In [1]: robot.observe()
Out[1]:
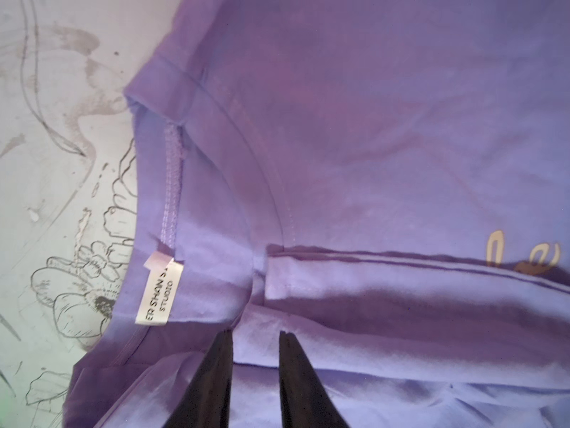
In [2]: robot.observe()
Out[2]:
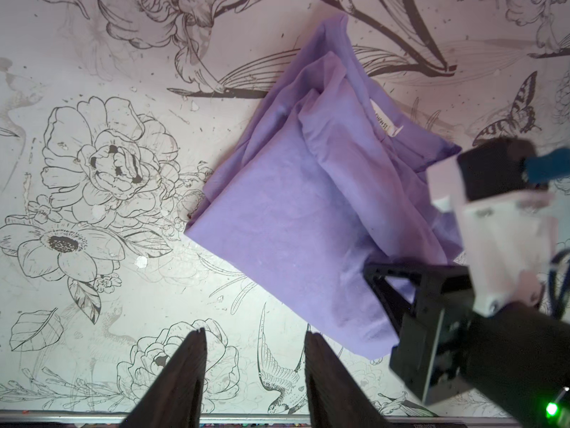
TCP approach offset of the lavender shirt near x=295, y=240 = 120 mm
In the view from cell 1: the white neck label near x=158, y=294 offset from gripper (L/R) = 56 mm to the left
